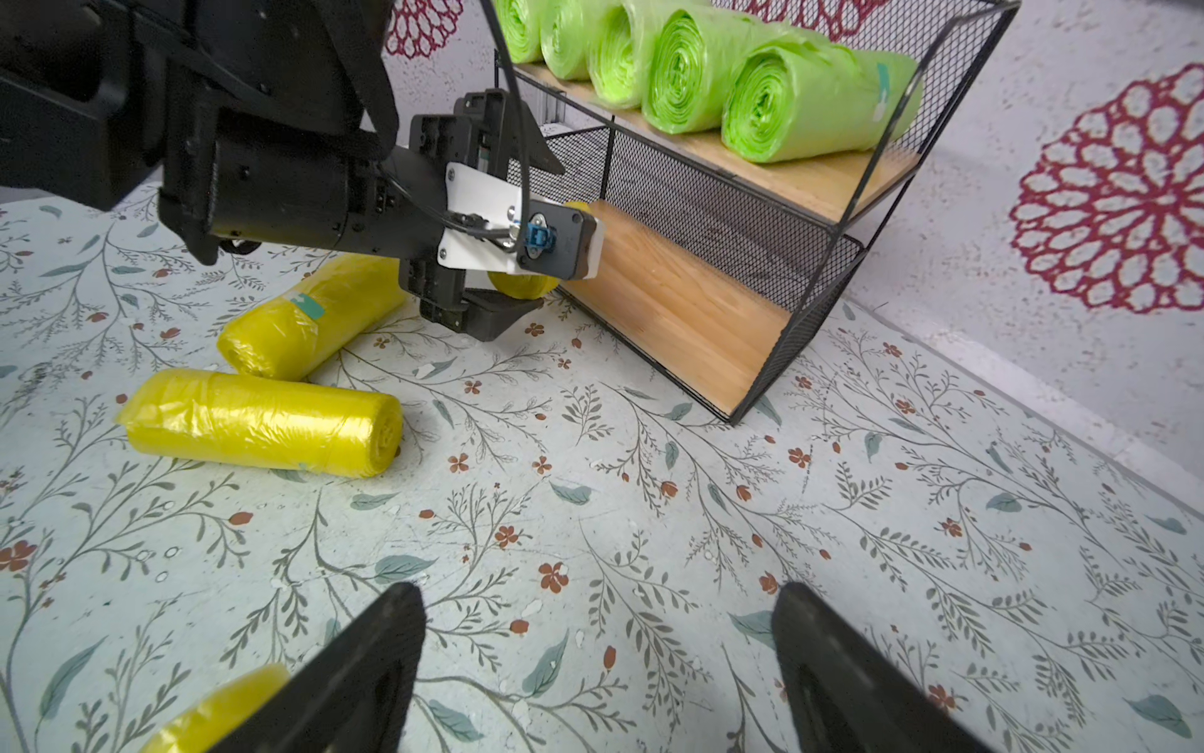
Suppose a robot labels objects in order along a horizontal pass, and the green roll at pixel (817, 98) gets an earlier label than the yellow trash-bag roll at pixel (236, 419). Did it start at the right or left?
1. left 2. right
2. right
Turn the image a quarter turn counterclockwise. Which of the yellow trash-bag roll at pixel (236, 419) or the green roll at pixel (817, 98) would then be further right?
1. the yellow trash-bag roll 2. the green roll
1. the yellow trash-bag roll
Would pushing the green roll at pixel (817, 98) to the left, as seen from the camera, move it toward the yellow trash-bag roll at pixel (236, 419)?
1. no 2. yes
2. yes
